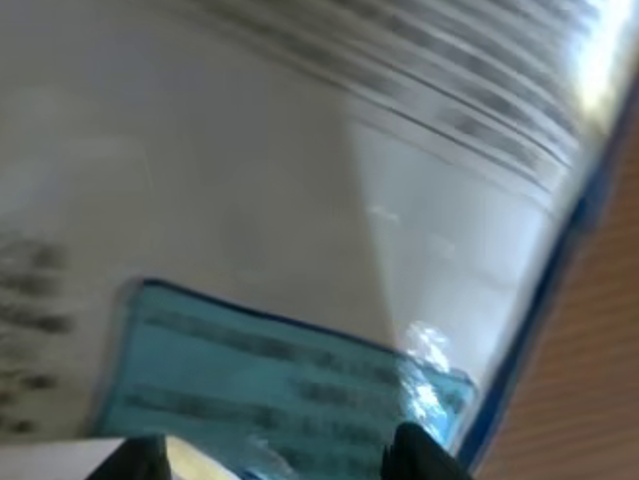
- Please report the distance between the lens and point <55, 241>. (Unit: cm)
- about 11.2 cm
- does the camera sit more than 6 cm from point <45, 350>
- yes
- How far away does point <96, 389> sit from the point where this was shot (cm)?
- about 12.6 cm
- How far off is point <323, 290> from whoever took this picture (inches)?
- about 5.3 in
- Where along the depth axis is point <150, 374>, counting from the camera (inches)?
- about 5.0 in
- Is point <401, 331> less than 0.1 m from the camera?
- no
